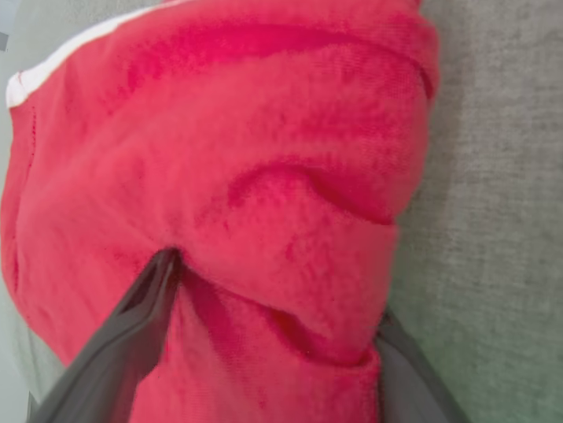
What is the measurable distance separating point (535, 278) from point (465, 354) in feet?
0.081

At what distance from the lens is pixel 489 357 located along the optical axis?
95 millimetres

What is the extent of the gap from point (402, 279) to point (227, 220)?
52 mm

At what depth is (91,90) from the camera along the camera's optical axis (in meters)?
0.118

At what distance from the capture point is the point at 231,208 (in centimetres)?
8.8

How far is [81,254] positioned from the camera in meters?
0.127

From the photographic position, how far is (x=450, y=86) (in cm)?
10.4

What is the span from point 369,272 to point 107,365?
5.3cm

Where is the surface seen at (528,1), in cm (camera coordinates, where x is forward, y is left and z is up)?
(9.5, -6.0, 5.1)

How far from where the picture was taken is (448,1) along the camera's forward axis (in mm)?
107

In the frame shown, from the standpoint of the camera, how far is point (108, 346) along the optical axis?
2.84 inches

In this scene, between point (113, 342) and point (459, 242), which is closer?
point (113, 342)

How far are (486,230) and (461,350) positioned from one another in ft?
0.100

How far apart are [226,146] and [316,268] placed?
1.32 inches

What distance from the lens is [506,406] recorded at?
9.2 centimetres

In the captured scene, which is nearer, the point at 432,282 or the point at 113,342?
the point at 113,342

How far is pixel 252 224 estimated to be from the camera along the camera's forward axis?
0.282ft

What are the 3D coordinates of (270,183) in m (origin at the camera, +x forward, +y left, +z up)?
(0.085, 0.003, 0.006)

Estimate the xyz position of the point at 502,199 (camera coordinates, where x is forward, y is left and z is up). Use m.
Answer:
(0.095, -0.052, 0.003)
